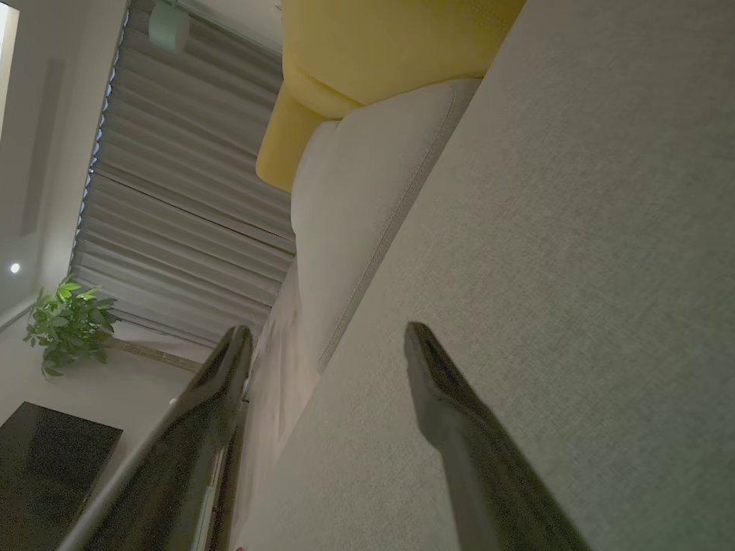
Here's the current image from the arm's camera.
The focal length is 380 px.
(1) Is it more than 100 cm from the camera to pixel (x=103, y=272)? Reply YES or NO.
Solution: YES.
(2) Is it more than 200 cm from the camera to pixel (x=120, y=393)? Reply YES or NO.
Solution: YES.
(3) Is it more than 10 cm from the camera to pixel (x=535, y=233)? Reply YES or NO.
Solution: YES.
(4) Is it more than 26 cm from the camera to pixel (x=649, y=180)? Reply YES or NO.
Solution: NO.
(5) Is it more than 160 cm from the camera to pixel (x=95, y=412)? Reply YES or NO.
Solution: YES.
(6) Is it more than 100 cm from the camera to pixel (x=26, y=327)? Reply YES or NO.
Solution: YES.
